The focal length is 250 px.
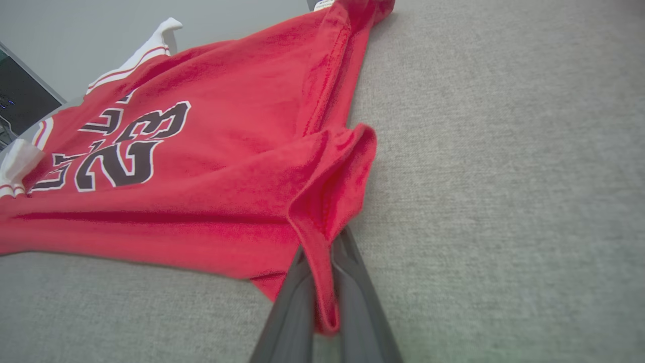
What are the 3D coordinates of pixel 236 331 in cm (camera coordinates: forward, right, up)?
(9.8, -3.4, -5.2)

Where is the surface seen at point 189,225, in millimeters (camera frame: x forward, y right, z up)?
(127, -68, -13)

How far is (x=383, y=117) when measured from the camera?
0.13 meters

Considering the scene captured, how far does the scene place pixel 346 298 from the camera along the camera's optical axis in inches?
2.65

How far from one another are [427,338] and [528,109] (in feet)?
0.36

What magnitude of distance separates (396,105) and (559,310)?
4.39 inches

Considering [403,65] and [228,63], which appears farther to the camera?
[228,63]

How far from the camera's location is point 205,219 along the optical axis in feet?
0.40

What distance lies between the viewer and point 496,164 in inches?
3.97

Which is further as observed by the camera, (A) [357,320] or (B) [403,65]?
(B) [403,65]

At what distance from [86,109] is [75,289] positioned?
8.67 inches

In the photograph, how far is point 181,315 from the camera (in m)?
0.11

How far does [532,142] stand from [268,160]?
11.2 centimetres

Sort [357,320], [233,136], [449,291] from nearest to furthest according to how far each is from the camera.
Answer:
[357,320] < [449,291] < [233,136]

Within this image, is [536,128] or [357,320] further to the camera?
[536,128]

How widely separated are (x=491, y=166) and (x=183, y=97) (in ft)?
0.73

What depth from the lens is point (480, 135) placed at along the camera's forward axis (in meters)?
0.11

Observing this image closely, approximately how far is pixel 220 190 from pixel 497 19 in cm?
21.1

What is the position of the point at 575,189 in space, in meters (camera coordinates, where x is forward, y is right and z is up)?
(0.087, 0.093, 0.004)

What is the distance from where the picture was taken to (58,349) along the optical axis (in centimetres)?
11.9

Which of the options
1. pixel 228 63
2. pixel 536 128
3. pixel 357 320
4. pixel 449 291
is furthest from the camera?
pixel 228 63

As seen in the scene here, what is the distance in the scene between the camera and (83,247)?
143 mm

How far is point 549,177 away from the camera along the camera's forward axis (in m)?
0.09
